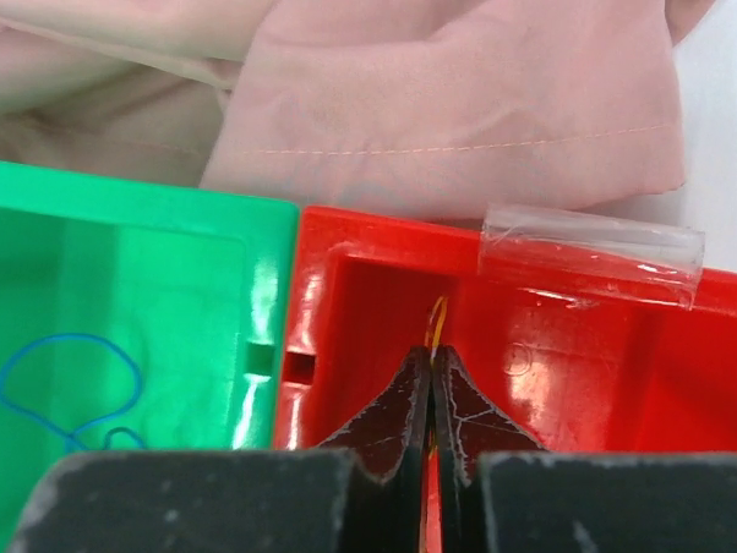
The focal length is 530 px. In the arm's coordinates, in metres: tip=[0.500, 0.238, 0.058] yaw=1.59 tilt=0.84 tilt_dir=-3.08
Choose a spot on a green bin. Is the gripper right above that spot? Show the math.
Green bin: at (146, 266)
Spot straight below the gripper: (436, 339)
Gap right in the image ≈ -0.107 m
Gap up in the image ≈ 0.026 m
Image right, in the arm's axes = (cos(yaw), sin(yaw)) = (cos(1.59), sin(1.59)) = (-0.019, 1.000)
Image up, in the arm's axes = (-sin(yaw), cos(yaw)) = (-1.000, -0.019)
Move = gap right · image right + gap up · image up = -0.107 · (-0.019, 1.000) + 0.026 · (-1.000, -0.019) = (-0.024, -0.107) m
Target = tip + move = (0.500, 0.238) + (-0.024, -0.107) = (0.476, 0.131) m
Distance to move = √((-0.024)² + (-0.107)²) = 0.110 m
Lined up (within 0.02 m)? 0.110 ≥ 0.02, so no
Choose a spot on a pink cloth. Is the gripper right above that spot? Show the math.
Pink cloth: at (415, 109)
Spot straight below the gripper: (436, 339)
Gap right in the image ≈ -0.001 m
Gap up in the image ≈ 0.060 m
Image right, in the arm's axes = (cos(yaw), sin(yaw)) = (cos(1.59), sin(1.59)) = (-0.019, 1.000)
Image up, in the arm's axes = (-sin(yaw), cos(yaw)) = (-1.000, -0.019)
Move = gap right · image right + gap up · image up = -0.001 · (-0.019, 1.000) + 0.060 · (-1.000, -0.019) = (-0.060, -0.002) m
Target = tip + move = (0.500, 0.238) + (-0.060, -0.002) = (0.440, 0.236) m
Distance to move = √((-0.060)² + (-0.002)²) = 0.060 m
Lined up (within 0.02 m)? 0.060 ≥ 0.02, so no
